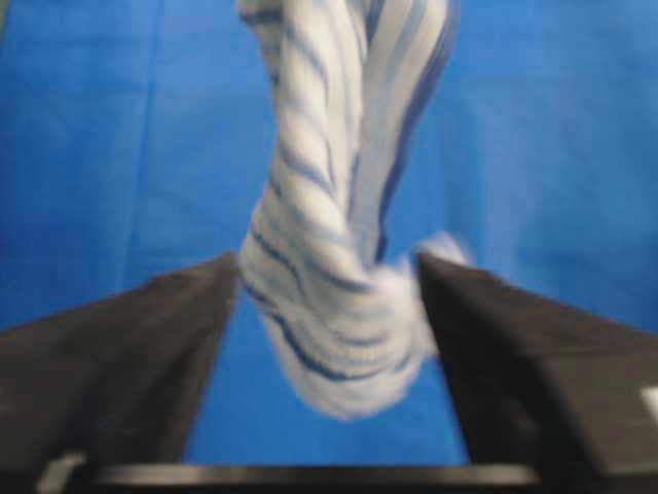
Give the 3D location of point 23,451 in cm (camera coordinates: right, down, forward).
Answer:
(-4.0, 2.8, 8.8)

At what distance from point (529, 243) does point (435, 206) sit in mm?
89

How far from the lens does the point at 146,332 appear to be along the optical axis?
0.348ft

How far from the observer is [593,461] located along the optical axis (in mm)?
85

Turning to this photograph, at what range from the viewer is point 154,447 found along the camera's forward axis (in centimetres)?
12.4

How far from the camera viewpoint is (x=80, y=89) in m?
0.668

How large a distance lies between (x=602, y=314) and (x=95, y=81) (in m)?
0.533

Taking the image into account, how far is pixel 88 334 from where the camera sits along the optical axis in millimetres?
102

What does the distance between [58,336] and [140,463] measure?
3.6 cm

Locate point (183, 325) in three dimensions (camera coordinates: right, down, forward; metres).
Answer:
(-0.026, 0.016, 0.125)

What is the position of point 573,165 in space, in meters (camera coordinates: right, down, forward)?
(0.239, -0.072, 0.610)

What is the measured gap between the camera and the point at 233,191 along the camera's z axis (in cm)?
60.4

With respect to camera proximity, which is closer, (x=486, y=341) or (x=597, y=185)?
(x=486, y=341)

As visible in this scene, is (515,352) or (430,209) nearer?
(515,352)

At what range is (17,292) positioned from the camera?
56.6cm

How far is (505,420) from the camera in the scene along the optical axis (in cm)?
12.4

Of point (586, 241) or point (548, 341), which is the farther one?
point (586, 241)

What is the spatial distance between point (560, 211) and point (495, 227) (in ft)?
0.207

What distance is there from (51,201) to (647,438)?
599 mm

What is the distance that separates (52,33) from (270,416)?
0.482 meters

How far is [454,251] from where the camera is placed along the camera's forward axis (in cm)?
57.1
